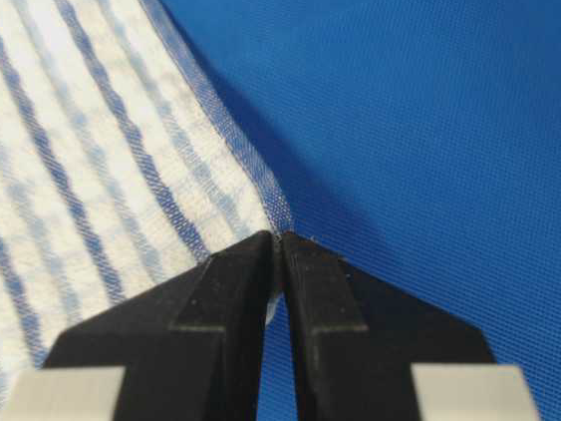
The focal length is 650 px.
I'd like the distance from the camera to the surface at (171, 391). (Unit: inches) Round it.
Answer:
roughly 3 inches
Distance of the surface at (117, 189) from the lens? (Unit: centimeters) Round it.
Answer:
roughly 19 centimeters
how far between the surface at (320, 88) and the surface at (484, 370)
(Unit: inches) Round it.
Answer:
roughly 6 inches
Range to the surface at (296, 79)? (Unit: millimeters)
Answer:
roughly 217 millimeters
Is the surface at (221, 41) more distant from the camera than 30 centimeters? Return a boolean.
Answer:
false
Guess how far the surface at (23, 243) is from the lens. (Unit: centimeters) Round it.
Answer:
roughly 18 centimeters
